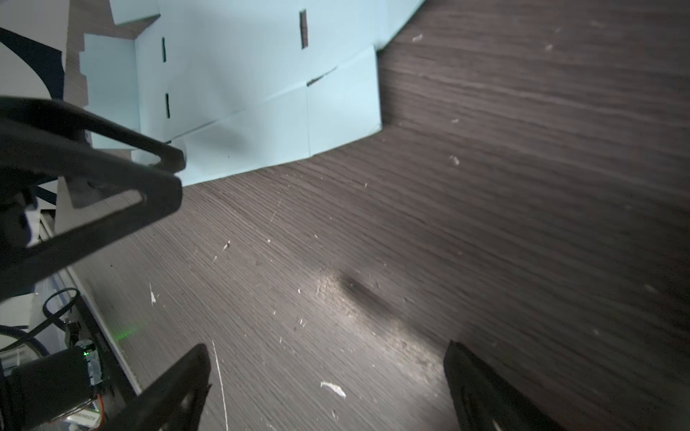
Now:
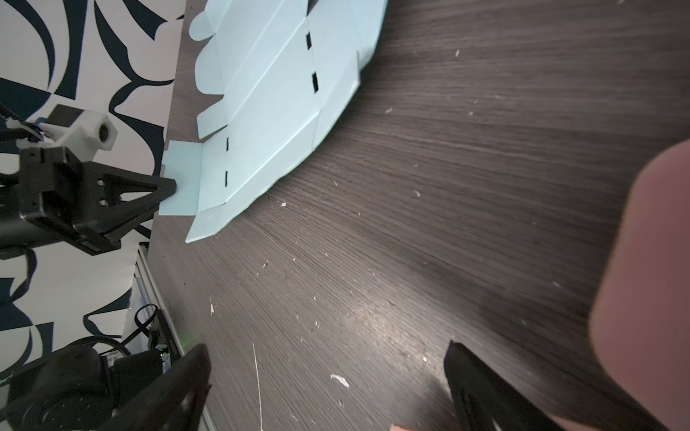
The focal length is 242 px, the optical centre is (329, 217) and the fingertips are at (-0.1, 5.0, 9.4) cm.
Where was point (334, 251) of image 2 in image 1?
[326, 233]
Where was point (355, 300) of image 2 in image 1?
[356, 295]
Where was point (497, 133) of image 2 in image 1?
[588, 79]
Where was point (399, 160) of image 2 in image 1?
[430, 112]
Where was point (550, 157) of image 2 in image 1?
[668, 116]
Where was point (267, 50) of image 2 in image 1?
out of view
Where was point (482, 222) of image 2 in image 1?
[551, 203]
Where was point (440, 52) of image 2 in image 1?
out of view
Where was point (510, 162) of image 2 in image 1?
[603, 122]
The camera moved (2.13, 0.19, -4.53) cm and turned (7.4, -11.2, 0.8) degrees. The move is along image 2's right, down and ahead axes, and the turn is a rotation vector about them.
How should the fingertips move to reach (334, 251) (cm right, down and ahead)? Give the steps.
In image 1: (326, 233)
Lens distortion: small
With the camera's turn undone = (326, 233) rotated by (-7.4, 11.2, -0.8) degrees = (375, 265)
Parallax in x = 375 - 334 = 41 px
Pixels from centre = 375 - 329 = 46 px
Depth = (focal length × move right - pixels from centre × move ahead) / parallax = (242 × 2.13 - 46 × (-4.53)) / 41 = (515.46 - (-208.38)) / 41 = 723.84 / 41 = 17.7 cm
Right of the camera ≈ 0.3 cm
Down from the camera ≈ 2.3 cm
Offset = (right, down, depth) - fingertips = (0.3, 2.3, 17.7) - (-0.1, 5.0, 9.4) = (0.4, -2.7, 8.3) cm
Would closing now pinch that exact spot? no
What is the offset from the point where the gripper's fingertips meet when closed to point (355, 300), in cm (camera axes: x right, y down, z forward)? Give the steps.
In image 1: (356, 295)
Lens distortion: small
With the camera's turn undone = (356, 295) rotated by (-7.4, 11.2, -0.8) degrees = (410, 335)
Parallax in x = 410 - 355 = 55 px
Pixels from centre = 410 - 329 = 81 px
Depth = (focal length × move right - pixels from centre × move ahead) / parallax = (242 × 2.13 - 81 × (-4.53)) / 55 = (515.46 - (-366.93)) / 55 = 882.39 / 55 = 16.0 cm
Right of the camera ≈ 1.7 cm
Down from the camera ≈ 5.1 cm
Offset = (right, down, depth) - fingertips = (1.7, 5.1, 16.0) - (-0.1, 5.0, 9.4) = (1.8, 0.1, 6.6) cm
Would closing now pinch that exact spot? no
